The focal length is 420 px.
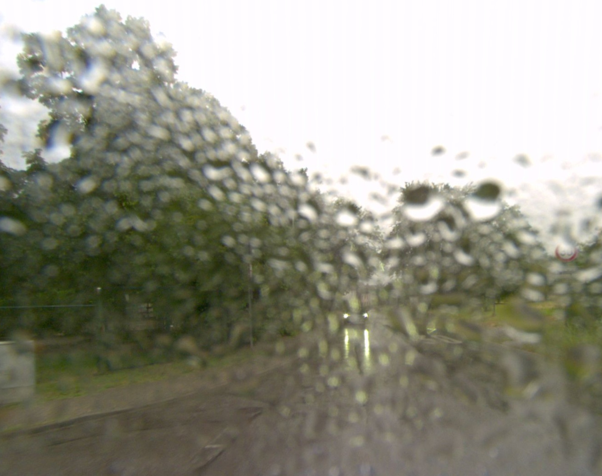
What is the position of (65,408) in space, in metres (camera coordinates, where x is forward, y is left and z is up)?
(7.89, 4.21, -3.12)

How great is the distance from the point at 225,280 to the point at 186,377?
3.36 metres

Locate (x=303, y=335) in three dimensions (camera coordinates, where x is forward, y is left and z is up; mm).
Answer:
(19203, -241, -4580)

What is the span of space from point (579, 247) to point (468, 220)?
27323 millimetres

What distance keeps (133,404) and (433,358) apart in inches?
284

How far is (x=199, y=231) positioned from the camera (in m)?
14.0

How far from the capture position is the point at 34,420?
24.3 feet

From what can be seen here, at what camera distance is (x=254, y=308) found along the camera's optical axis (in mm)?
12663

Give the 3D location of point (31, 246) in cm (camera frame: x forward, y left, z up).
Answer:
(1664, 940, -47)

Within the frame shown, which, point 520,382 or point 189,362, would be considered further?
point 189,362

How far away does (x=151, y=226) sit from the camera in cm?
1481

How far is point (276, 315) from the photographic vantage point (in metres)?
16.7

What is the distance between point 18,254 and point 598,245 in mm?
20178

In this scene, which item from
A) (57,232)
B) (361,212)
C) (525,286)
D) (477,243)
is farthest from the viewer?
(361,212)

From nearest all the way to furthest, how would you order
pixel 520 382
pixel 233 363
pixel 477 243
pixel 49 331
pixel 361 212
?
1. pixel 520 382
2. pixel 233 363
3. pixel 49 331
4. pixel 477 243
5. pixel 361 212

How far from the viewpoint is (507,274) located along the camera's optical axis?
5049 cm

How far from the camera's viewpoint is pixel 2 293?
18788mm

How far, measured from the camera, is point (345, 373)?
9.42 m

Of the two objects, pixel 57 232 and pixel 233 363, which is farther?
pixel 57 232

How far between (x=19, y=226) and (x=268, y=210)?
9.17m

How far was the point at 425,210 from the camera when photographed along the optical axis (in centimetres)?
4064

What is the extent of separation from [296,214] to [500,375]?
1594 cm
